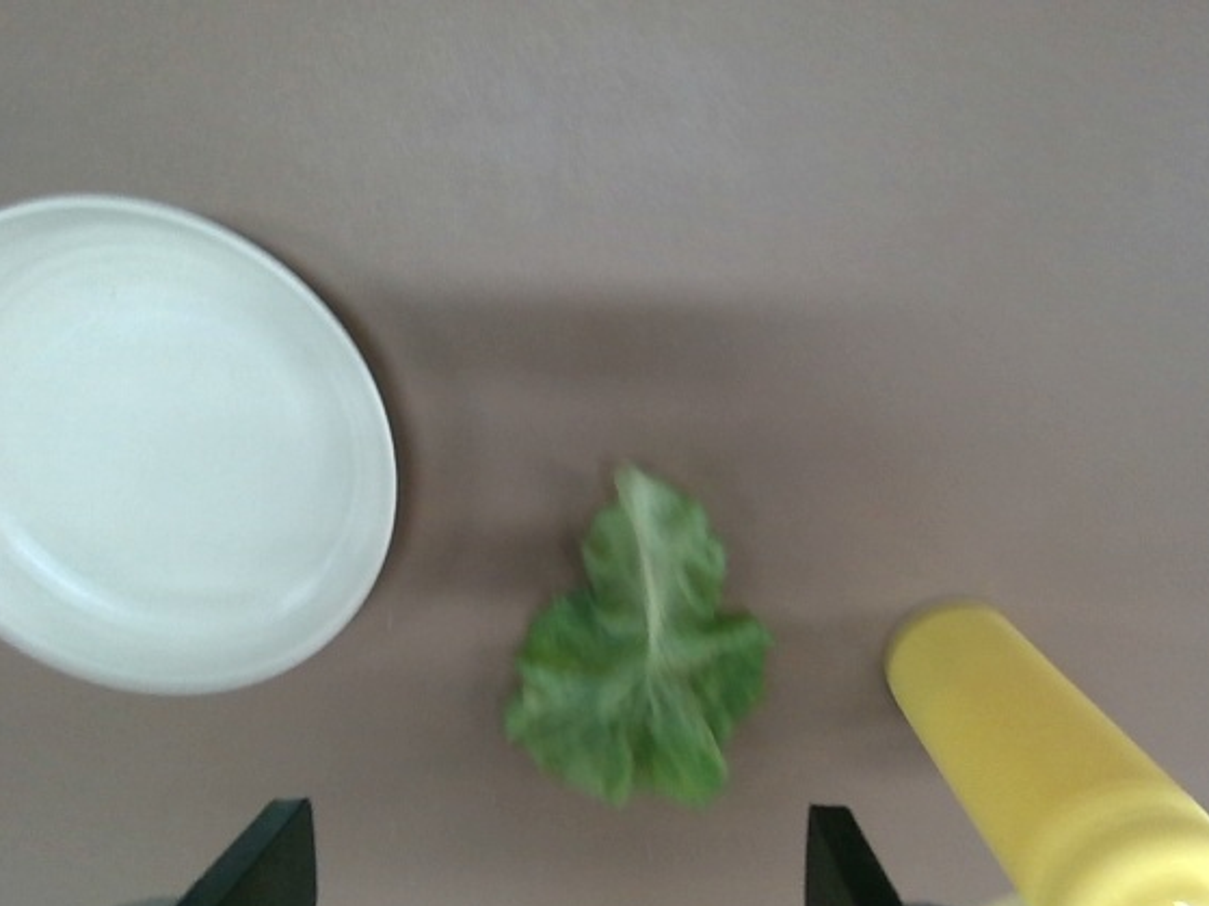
(1) If a robot used the yellow squeeze bottle @ <1117, 859>'s position as its estimate of where the leaf is, which way would that estimate be off in the image, right or left?
a. left b. right
Solution: b
(2) If a cursor that belongs on the yellow squeeze bottle @ <1117, 859> sat on the leaf instead, which way would it be off, left or right?
a. right b. left
Solution: b
(3) Suppose the photo is turned upside down. Does the yellow squeeze bottle @ <1117, 859> end up nearer the top than the leaf?
a. no b. yes
Solution: b
